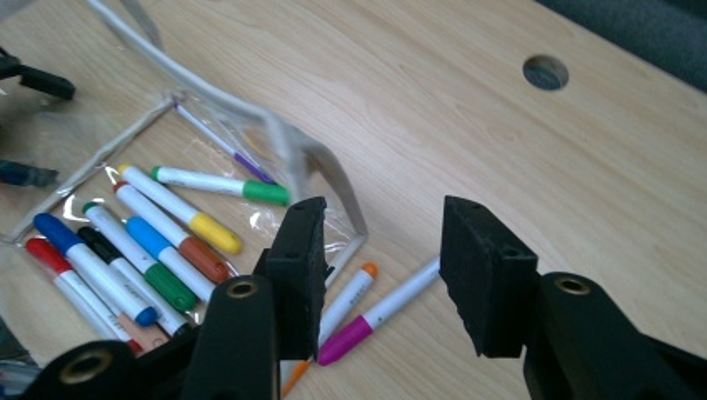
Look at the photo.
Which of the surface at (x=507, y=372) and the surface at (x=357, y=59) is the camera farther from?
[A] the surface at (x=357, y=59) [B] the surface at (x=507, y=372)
[A]
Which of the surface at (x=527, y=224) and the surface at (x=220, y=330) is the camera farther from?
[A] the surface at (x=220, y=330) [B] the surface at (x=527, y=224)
[B]
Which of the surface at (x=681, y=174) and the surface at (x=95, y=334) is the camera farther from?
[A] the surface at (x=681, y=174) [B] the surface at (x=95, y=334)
[A]
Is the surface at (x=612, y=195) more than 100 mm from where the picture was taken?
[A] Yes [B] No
[A]
